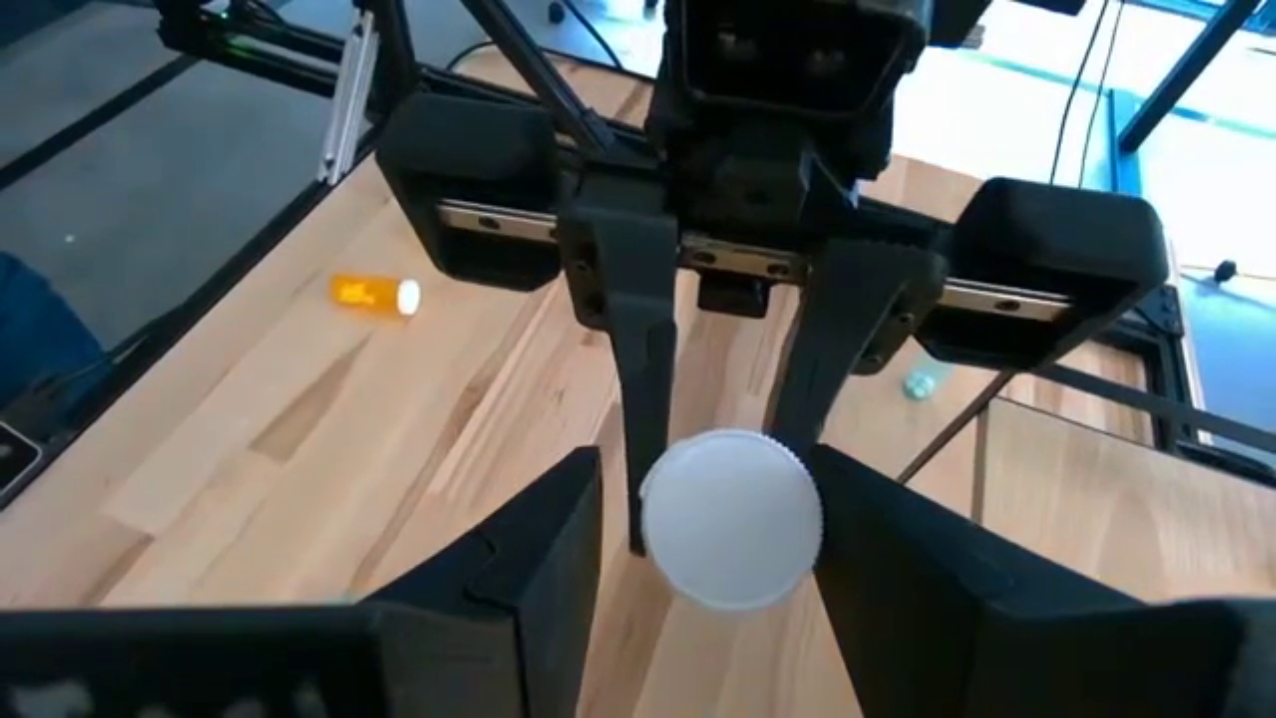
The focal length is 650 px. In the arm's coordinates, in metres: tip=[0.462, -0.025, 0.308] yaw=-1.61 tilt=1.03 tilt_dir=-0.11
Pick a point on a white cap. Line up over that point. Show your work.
White cap: at (728, 521)
Going straight down, the gripper lands at: (714, 469)
Error right in the picture ≈ 0.000 m
Error up in the picture ≈ -0.013 m
Picture right, in the arm's axes = (cos(yaw), sin(yaw)) = (cos(-1.61), sin(-1.61)) = (-0.039, -0.999)
Picture up, in the arm's axes = (-sin(yaw), cos(yaw)) = (0.999, -0.039)
Move = error right · picture right + error up · picture up = 0.000 · (-0.039, -0.999) + (-0.013) · (0.999, -0.039) = (-0.013, 0.001) m
New position = tip + move = (0.462, -0.025) + (-0.013, 0.001) = (0.449, -0.024) m
Distance to move = √((-0.013)² + 0.001²) = 0.013 m
Lined up before moving (within 0.02 m)? 0.013 < 0.02, so yes
